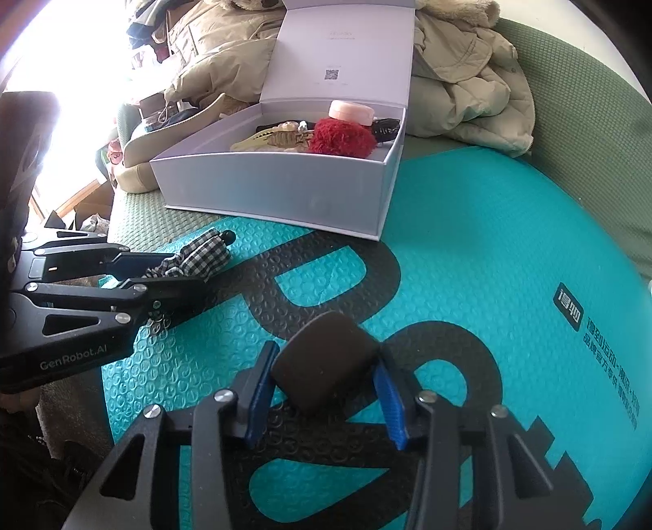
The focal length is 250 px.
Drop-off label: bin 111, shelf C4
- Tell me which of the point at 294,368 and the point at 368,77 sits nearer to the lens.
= point at 294,368
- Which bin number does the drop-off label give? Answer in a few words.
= Bin 111
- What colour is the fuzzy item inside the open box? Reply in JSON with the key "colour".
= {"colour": "red"}
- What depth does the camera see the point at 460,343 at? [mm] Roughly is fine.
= 129
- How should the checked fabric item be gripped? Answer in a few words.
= Gently, by its soft fabric
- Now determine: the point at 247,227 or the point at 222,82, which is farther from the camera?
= point at 222,82
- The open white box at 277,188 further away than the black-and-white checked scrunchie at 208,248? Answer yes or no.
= yes
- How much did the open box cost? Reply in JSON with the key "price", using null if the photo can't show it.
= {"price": null}
